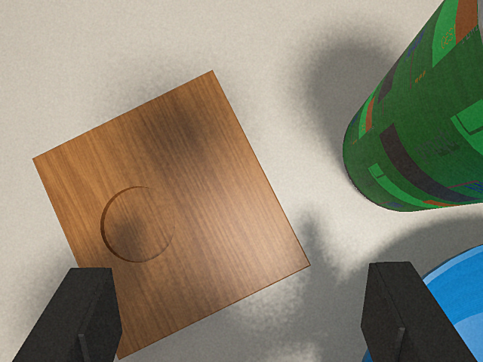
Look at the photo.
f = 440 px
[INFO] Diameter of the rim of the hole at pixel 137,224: 3.3 centimetres
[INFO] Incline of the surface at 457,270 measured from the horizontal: 53°
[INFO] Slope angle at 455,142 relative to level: 90°
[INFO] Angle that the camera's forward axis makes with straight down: 7°
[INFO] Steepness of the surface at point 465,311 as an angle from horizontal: 32°
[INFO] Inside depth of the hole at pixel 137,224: 0.5 centimetres
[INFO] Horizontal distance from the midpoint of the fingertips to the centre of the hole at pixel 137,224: 5.3 centimetres
